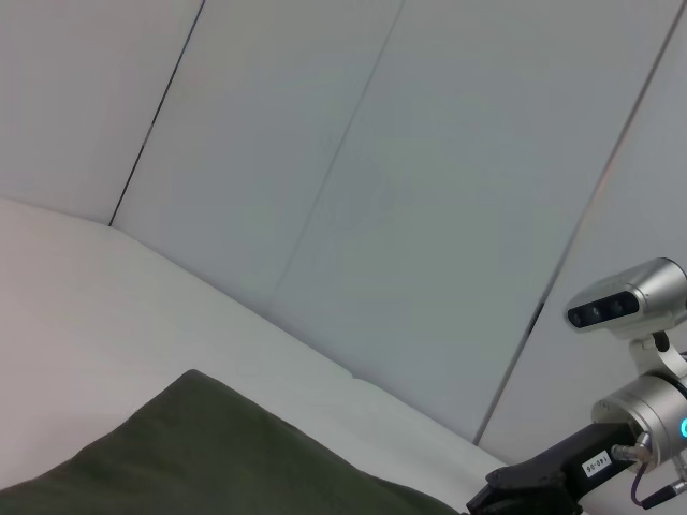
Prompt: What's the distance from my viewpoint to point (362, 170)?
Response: Around 100.6 cm.

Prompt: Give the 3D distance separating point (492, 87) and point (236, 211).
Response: Around 46.1 cm.

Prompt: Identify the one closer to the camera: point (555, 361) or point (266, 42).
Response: Point (555, 361).

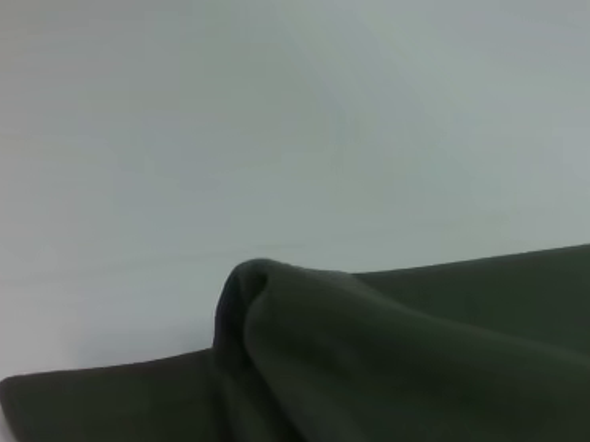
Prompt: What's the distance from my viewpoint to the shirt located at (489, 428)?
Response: Around 30.4 cm.

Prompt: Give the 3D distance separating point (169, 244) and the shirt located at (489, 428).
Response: Around 14.0 cm.

